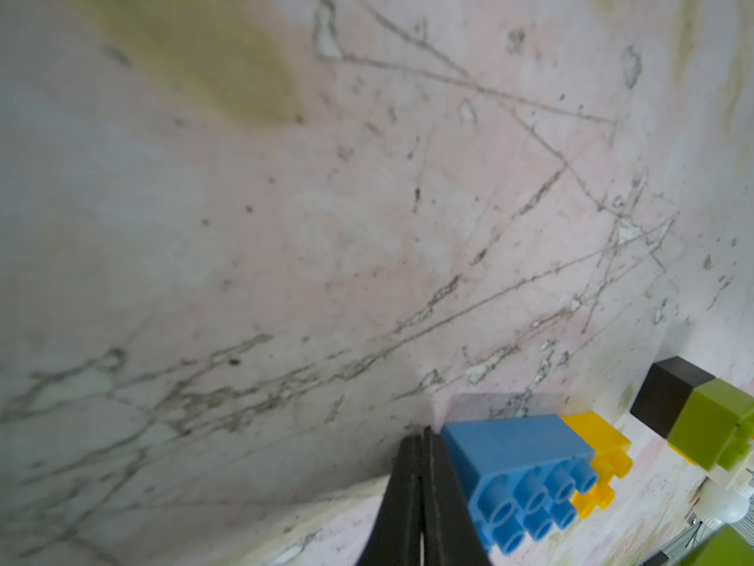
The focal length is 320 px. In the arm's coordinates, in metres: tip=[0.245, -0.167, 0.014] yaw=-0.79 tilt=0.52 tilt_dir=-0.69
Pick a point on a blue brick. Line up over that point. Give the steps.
Blue brick: pixel (521, 461)
Going straight down, the gripper lands at: (418, 449)
Offset right in the image ≈ 0.024 m
Offset up in the image ≈ 0.000 m
Image right, in the arm's axes = (cos(yaw), sin(yaw)) = (cos(-0.79), sin(-0.79)) = (0.704, -0.710)
Image up, in the arm's axes = (-sin(yaw), cos(yaw)) = (0.710, 0.704)
Move = offset right · image right + offset up · image up = 0.024 · (0.704, -0.710) + 0.000 · (0.710, 0.704) = (0.017, -0.017) m
Goal = tip + move = (0.245, -0.167) + (0.017, -0.017) = (0.262, -0.184) m
Distance to move = √(0.017² + (-0.017)²) = 0.024 m
Already lined up (within 0.02 m)? 0.024 ≥ 0.02, so no
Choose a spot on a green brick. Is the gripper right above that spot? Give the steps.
Green brick: pixel (719, 421)
Going straight down, the gripper lands at: (418, 449)
Offset right in the image ≈ 0.139 m
Offset up in the image ≈ -0.032 m (as if seen from straight overhead; perspective puts the point's pixel above the landing spot)
Image right, in the arm's axes = (cos(yaw), sin(yaw)) = (cos(-0.79), sin(-0.79)) = (0.704, -0.710)
Image up, in the arm's axes = (-sin(yaw), cos(yaw)) = (0.710, 0.704)
Move = offset right · image right + offset up · image up = 0.139 · (0.704, -0.710) + (-0.032) · (0.710, 0.704) = (0.075, -0.121) m
Goal = tip + move = (0.245, -0.167) + (0.075, -0.121) = (0.320, -0.288) m
Distance to move = √(0.075² + (-0.121)²) = 0.142 m
Lined up (within 0.02 m)? 0.142 ≥ 0.02, so no
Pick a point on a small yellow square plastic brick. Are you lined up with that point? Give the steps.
Small yellow square plastic brick: pixel (609, 443)
Going straight down, the gripper lands at: (418, 449)
Offset right in the image ≈ 0.081 m
Offset up in the image ≈ -0.029 m
Image right, in the arm's axes = (cos(yaw), sin(yaw)) = (cos(-0.79), sin(-0.79)) = (0.704, -0.710)
Image up, in the arm's axes = (-sin(yaw), cos(yaw)) = (0.710, 0.704)
Move = offset right · image right + offset up · image up = 0.081 · (0.704, -0.710) + (-0.029) · (0.710, 0.704) = (0.036, -0.078) m
Goal = tip + move = (0.245, -0.167) + (0.036, -0.078) = (0.281, -0.245) m
Distance to move = √(0.036² + (-0.078)²) = 0.086 m
Lined up (within 0.02 m)? 0.086 ≥ 0.02, so no
